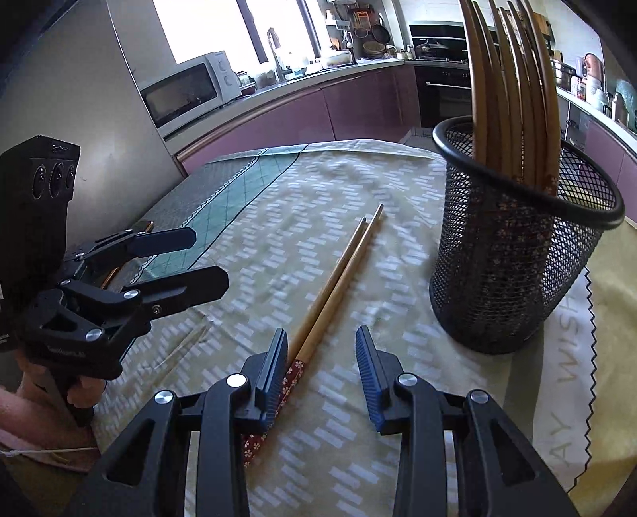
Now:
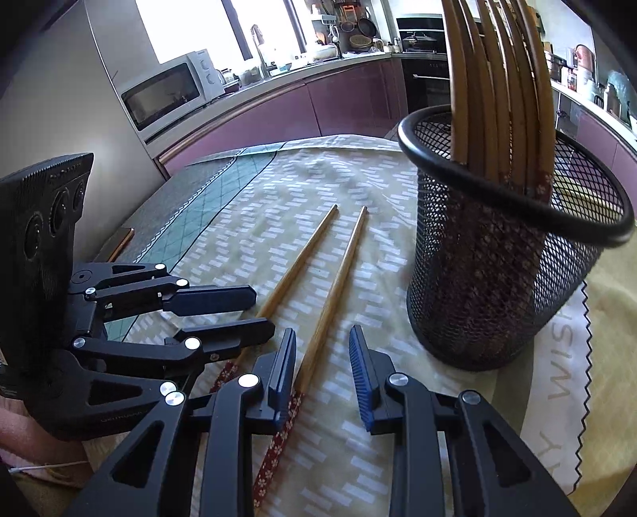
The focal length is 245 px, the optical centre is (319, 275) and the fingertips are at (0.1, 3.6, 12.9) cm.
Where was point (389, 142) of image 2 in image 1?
[407, 147]
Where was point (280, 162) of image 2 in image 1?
[303, 163]
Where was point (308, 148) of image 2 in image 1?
[331, 150]
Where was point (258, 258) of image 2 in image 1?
[286, 250]
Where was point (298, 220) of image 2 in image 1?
[325, 217]
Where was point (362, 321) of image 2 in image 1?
[389, 308]
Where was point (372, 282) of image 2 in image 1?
[397, 273]
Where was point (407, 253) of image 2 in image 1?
[429, 248]
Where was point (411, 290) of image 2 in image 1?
[434, 280]
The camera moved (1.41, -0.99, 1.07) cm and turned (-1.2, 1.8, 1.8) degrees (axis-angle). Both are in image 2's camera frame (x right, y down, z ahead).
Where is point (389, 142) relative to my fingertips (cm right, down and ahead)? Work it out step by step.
Same point in image 1: (407, 147)
Lens distortion: too large to triangulate
Estimated depth ≈ 24.5 cm
Right of the camera ≈ 8.0 cm
Down from the camera ≈ -15.4 cm
Offset = (right, down, depth) − fingertips = (8.0, -15.4, 24.5) − (0.1, 3.6, 12.9) = (7.9, -19.0, 11.6) cm
If I closed now, would that point be between the fingertips? no
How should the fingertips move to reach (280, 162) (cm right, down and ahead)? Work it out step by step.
Same point in image 1: (303, 163)
Lens distortion: too large to triangulate
Estimated depth ≈ 28.7 cm
Right of the camera ≈ -5.0 cm
Down from the camera ≈ -14.5 cm
Offset = (right, down, depth) − fingertips = (-5.0, -14.5, 28.7) − (0.1, 3.6, 12.9) = (-5.1, -18.1, 15.8) cm
If I closed now, would that point be between the fingertips? no
